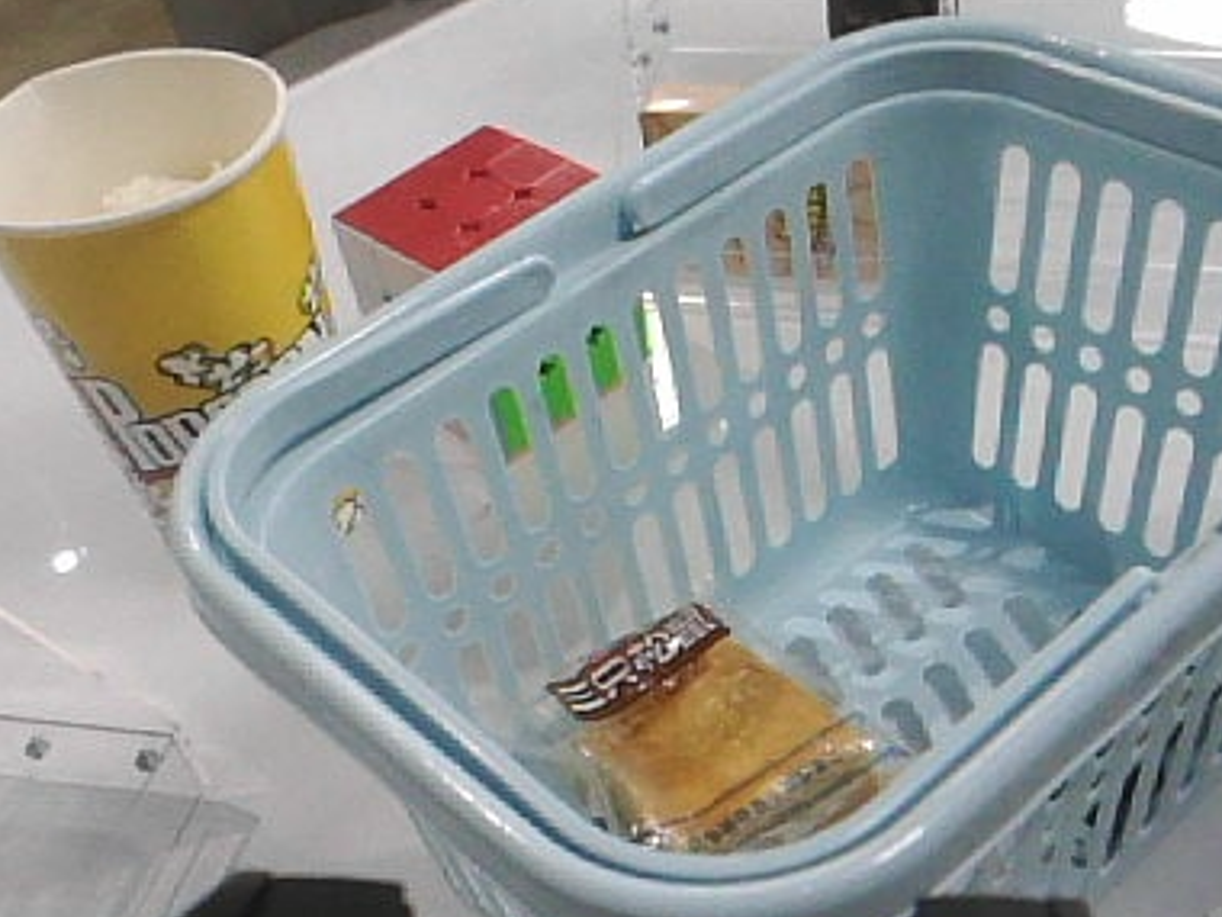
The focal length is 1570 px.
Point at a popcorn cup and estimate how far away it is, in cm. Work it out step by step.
Pixel: (207, 297)
Edges: (42, 334), (294, 167)
Span in pixels = sqrt((294 - 42)^2 + (334 - 167)^2) = 302 px
Physical span: about 10.5 cm
Depth = focal length * physical span / span in pixels = 1570 * 10.5 / 302 = 54.6 cm
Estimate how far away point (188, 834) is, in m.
0.560
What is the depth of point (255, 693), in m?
0.602
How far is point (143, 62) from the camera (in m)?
0.579
